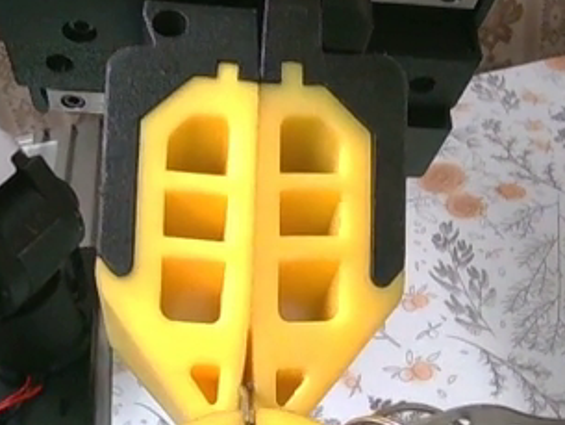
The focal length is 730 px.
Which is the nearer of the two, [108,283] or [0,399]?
[108,283]

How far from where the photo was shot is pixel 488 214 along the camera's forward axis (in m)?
0.554

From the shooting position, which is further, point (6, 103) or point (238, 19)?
point (6, 103)

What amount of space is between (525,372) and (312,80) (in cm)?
36.7

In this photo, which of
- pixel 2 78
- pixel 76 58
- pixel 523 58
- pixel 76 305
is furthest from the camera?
pixel 523 58

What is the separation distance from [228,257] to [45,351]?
1.228 ft

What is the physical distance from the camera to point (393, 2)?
0.149 meters

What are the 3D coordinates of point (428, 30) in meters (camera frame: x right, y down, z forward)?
(0.031, -0.039, 0.156)

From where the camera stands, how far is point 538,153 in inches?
23.70

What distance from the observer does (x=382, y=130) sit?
12.4cm

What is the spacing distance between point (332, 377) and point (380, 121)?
0.043 m

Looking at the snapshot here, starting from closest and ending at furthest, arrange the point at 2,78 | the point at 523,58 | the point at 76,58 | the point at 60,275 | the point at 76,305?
the point at 76,58 → the point at 60,275 → the point at 76,305 → the point at 2,78 → the point at 523,58

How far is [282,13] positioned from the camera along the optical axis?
125mm

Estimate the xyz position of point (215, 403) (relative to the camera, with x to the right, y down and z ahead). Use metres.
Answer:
(-0.010, 0.029, 0.114)

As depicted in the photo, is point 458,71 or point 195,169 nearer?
point 195,169

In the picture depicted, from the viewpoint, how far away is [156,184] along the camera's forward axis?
0.381 feet

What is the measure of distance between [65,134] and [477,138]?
40.3cm

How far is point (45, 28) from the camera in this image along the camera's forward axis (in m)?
0.138

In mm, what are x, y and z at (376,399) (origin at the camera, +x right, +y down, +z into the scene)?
(55, 111, 440)

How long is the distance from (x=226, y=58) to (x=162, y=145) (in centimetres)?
1.9

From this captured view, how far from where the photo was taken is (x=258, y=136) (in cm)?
12.1

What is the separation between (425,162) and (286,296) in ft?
0.241

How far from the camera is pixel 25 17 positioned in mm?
135
